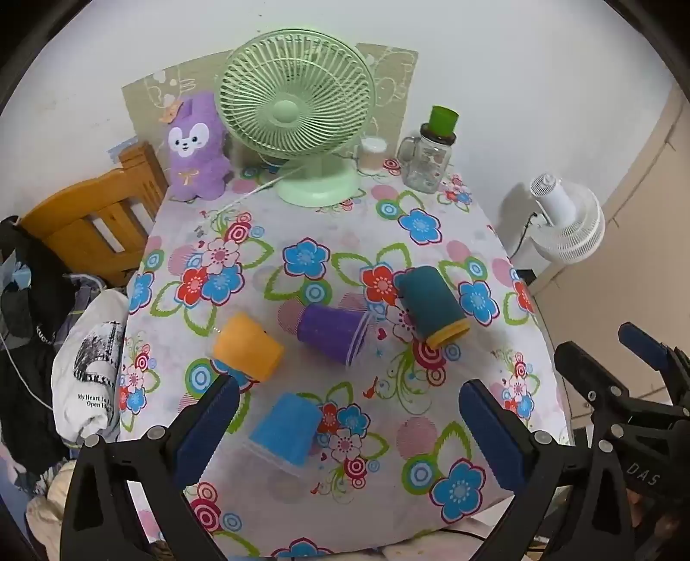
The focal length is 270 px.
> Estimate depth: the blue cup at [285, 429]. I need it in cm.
24.0
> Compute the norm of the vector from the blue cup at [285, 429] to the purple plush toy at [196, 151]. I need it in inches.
18.7
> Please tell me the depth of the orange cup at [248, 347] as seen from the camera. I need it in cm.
28.0
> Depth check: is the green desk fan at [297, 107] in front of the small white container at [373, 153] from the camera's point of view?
yes
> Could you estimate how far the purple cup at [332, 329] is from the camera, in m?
0.294
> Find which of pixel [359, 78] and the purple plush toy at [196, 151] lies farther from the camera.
purple plush toy at [196, 151]
